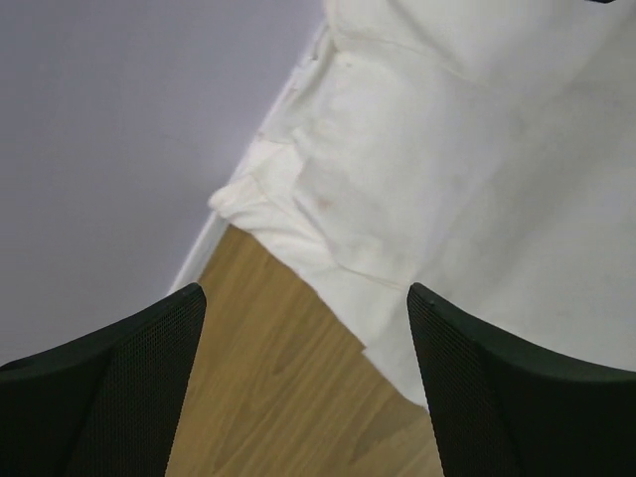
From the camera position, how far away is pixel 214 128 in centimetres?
36.4

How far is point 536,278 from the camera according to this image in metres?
0.222

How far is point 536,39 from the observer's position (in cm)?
24.0

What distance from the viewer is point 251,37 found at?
33.6cm

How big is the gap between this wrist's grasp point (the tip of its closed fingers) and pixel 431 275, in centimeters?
13.7

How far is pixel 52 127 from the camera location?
0.919 feet

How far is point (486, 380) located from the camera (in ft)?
0.262

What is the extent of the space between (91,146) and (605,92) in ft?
1.154

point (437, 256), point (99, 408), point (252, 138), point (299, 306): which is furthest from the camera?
point (252, 138)

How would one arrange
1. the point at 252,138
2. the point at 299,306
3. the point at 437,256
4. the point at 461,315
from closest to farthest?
the point at 461,315
the point at 437,256
the point at 299,306
the point at 252,138

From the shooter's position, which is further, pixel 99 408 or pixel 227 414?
pixel 227 414

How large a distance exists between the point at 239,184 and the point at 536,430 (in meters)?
0.324

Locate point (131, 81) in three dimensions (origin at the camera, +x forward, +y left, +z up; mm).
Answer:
(297, 145, 124)

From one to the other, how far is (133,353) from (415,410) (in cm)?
21.2

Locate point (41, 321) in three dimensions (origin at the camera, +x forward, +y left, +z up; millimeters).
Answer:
(366, 266, -74)

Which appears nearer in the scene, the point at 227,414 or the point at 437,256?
the point at 437,256

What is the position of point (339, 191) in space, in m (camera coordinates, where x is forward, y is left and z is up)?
(0.297, -0.014, 0.040)

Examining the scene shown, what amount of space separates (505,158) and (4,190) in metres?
0.352

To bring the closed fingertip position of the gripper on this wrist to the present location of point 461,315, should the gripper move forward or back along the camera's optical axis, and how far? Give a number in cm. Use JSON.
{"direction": "back", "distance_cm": 4.1}

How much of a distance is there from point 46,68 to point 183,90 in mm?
97

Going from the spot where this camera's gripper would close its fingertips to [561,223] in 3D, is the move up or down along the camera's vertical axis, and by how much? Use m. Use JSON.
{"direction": "up", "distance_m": 0.030}

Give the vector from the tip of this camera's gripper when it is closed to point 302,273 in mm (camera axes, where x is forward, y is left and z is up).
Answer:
(163, 8, -6)

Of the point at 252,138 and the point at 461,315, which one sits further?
the point at 252,138

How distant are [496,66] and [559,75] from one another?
40mm

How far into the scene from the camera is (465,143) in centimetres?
25.8

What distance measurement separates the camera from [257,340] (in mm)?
349

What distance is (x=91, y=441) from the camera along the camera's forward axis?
0.077m
